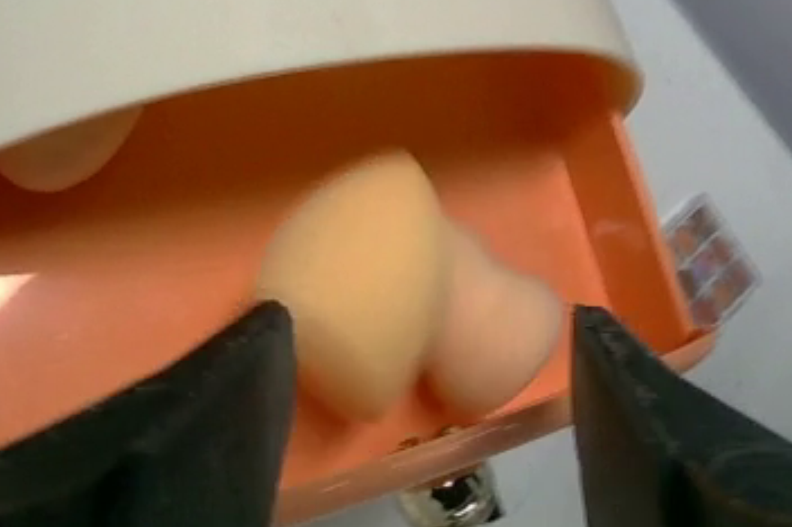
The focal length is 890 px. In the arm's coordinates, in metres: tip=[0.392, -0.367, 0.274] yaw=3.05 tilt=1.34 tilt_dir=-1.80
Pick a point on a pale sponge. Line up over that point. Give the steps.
Pale sponge: pixel (358, 260)
Spot straight below the gripper: (345, 369)
Gap right in the image ≈ -0.001 m
Gap up in the image ≈ 0.022 m
Image right, in the arm's axes = (cos(yaw), sin(yaw)) = (cos(3.05), sin(3.05)) = (-0.996, 0.091)
Image up, in the arm's axes = (-sin(yaw), cos(yaw)) = (-0.091, -0.996)
Move = gap right · image right + gap up · image up = -0.001 · (-0.996, 0.091) + 0.022 · (-0.091, -0.996) = (-0.001, -0.022) m
Target = tip + move = (0.392, -0.367) + (-0.001, -0.022) = (0.391, -0.389) m
Distance to move = √((-0.001)² + (-0.022)²) = 0.022 m
Lined up before the move (within 0.02 m)? 0.022 ≥ 0.02, so no
